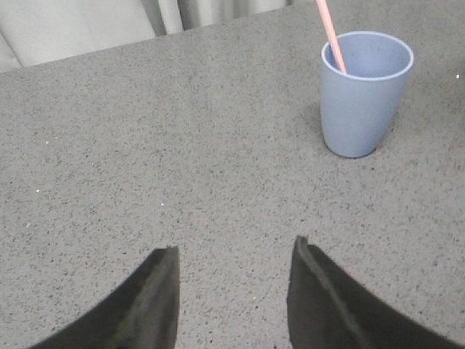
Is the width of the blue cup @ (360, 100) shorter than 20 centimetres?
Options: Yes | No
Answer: Yes
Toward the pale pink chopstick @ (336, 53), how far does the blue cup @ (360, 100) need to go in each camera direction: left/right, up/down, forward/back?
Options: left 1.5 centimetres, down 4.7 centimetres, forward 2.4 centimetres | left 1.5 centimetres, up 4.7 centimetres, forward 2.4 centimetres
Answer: left 1.5 centimetres, up 4.7 centimetres, forward 2.4 centimetres
